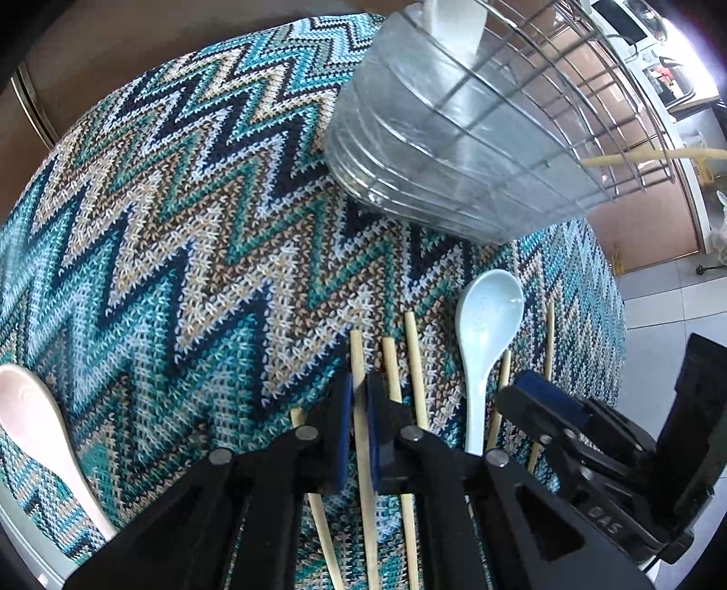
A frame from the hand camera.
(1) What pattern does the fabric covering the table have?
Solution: zigzag stripes
(2) The zigzag knitted mat at (x=182, y=236) and pixel (x=304, y=252): distance?
Solution: approximately 2.3 in
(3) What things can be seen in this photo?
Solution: A wire basket, two spoons, several thin wooden sticks, a patterned cloth and a black gripper are in view.
(4) How far is the zigzag knitted mat at (x=182, y=236) from where the picture was taken?
Solution: approximately 4.1 in
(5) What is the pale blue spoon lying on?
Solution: the patterned cloth
